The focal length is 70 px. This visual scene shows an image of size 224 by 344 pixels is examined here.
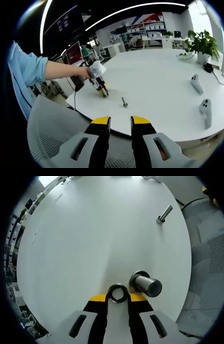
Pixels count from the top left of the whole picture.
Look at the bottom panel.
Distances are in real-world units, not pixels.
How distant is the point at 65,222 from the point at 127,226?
0.571 ft

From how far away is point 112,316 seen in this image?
0.123 metres

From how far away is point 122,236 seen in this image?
0.462ft

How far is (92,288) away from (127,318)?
0.099 metres

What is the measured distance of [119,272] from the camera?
0.437 feet

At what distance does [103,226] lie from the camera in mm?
145

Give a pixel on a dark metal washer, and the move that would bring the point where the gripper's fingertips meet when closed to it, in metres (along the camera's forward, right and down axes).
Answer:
(117,293), offset (0.003, 0.005, 0.009)

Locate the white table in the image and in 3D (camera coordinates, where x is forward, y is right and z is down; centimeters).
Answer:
(87, 239), at (14.2, -6.1, -4.6)

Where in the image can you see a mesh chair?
(206, 263)

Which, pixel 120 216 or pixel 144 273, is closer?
pixel 144 273

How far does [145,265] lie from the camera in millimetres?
134

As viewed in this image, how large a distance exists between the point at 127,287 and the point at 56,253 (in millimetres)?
187

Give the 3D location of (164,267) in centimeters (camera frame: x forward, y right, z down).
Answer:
(13.2, 10.1, 1.4)

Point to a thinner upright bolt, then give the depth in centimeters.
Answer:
(163,213), 11.0 centimeters

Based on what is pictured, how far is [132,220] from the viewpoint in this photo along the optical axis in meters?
0.145

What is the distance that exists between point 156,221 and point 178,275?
0.461 feet

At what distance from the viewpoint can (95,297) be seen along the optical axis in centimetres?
8.7

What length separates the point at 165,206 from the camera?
0.152 meters

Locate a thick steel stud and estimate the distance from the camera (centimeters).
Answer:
(146, 284), 7.1 centimeters

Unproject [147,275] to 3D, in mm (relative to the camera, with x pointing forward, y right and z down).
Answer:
(125, 56, 26)
